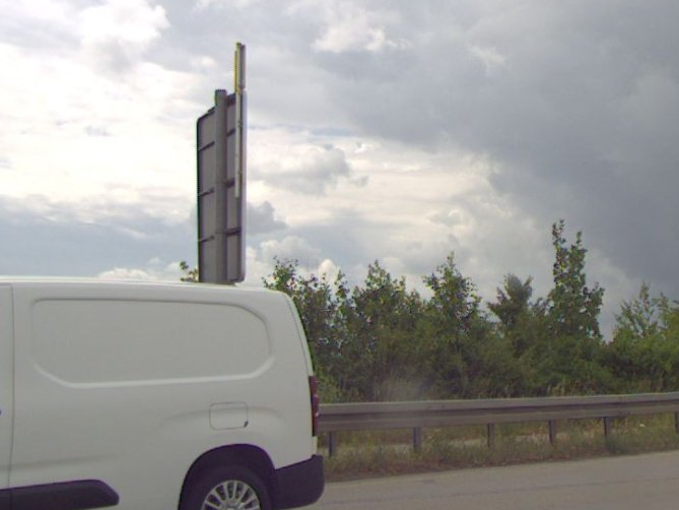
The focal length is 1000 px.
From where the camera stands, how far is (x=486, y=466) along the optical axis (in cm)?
1143

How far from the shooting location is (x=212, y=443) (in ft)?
21.6

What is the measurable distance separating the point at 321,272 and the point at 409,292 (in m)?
1.82

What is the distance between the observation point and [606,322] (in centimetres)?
2758

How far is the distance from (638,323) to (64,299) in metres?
22.9

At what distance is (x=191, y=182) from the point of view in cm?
1740

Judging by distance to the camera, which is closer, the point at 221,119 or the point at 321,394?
the point at 321,394

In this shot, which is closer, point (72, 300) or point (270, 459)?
point (72, 300)

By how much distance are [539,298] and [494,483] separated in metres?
13.2

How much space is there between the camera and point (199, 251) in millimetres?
16735

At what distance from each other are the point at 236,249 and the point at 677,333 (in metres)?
12.9

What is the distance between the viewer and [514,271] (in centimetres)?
2253

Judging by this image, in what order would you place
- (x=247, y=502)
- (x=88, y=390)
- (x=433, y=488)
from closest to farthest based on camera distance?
(x=88, y=390) < (x=247, y=502) < (x=433, y=488)

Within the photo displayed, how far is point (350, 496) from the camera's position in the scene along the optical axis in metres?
7.08

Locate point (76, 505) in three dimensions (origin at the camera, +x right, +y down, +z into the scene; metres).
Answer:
(-1.57, 1.44, 5.98)

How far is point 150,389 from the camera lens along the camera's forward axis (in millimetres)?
6369

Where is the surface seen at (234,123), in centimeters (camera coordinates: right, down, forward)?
(-157, -189, 1539)

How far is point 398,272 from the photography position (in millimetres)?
20352

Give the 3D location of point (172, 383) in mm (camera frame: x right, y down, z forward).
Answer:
(-1082, 805, 6498)

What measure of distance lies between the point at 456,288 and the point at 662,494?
38.3 ft

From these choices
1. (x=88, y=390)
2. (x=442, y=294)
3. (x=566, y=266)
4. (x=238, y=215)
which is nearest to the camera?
(x=88, y=390)

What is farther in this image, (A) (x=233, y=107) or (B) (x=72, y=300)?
(A) (x=233, y=107)

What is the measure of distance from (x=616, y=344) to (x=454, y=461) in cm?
1240
